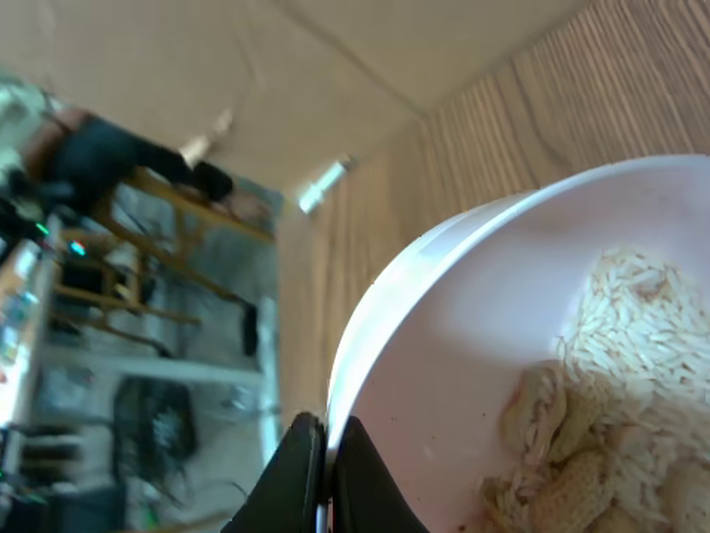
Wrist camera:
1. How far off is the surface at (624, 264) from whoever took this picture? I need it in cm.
11.9
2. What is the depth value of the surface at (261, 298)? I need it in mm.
1886
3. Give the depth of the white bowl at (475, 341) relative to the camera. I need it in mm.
123
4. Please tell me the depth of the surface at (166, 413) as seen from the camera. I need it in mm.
2012
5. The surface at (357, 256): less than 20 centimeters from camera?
no
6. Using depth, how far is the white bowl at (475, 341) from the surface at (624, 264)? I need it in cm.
4.0
